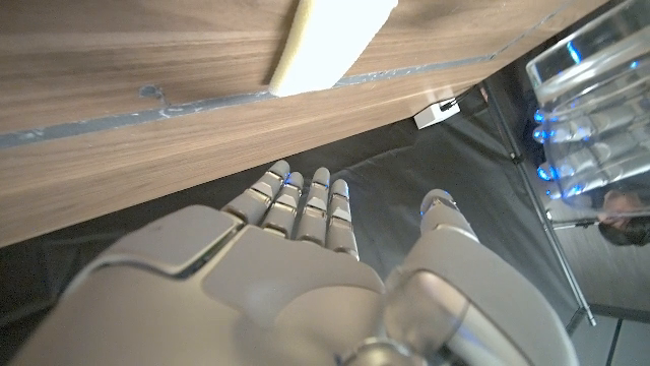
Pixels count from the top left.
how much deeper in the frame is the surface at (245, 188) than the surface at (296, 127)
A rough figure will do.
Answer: About 89 mm
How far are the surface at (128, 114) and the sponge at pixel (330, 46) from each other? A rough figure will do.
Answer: About 165 mm
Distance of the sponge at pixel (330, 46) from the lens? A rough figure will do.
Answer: About 178 mm
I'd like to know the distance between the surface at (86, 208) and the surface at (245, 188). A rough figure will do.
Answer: About 216 mm
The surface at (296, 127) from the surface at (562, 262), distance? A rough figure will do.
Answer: About 1056 mm
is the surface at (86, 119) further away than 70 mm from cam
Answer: Yes
